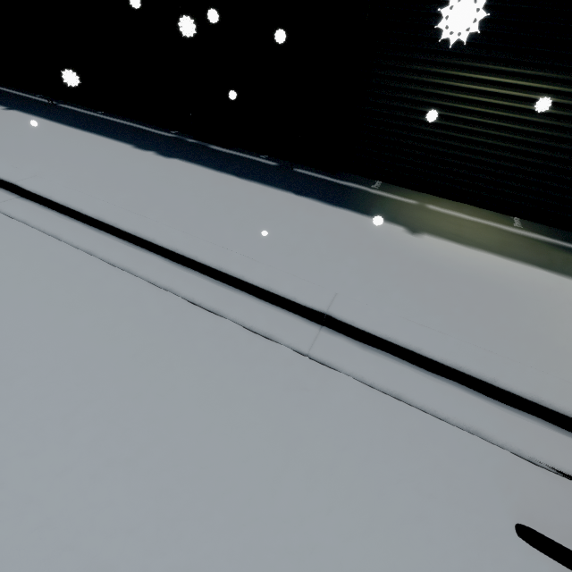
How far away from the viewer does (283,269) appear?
3361 mm

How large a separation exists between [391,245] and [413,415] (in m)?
2.33

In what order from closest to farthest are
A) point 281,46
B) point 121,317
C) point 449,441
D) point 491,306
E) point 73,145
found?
point 449,441
point 121,317
point 491,306
point 281,46
point 73,145

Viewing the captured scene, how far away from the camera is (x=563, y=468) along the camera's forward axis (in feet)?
7.14

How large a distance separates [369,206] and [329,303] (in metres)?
2.74

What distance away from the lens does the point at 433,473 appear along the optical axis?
213 centimetres

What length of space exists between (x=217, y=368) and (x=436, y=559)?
6.53 ft

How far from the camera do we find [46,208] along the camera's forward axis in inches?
165

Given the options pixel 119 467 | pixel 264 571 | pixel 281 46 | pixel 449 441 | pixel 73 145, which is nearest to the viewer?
pixel 264 571

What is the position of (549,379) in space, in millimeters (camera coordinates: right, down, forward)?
(2319, 823, 2520)

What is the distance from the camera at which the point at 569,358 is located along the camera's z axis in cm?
278

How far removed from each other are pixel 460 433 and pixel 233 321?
2261 mm

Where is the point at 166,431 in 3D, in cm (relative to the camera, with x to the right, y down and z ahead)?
(-90, 110, 216)

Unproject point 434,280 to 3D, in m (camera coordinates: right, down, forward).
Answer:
(1.84, -0.07, 3.53)

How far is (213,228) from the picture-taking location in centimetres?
389

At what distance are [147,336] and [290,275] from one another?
5.21ft

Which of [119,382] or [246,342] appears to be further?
[246,342]

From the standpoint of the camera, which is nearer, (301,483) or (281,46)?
(301,483)

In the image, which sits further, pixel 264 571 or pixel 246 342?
pixel 246 342

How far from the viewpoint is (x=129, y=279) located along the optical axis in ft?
11.0

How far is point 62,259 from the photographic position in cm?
350

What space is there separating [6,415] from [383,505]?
2.81m

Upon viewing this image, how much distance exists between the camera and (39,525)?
66.9 inches
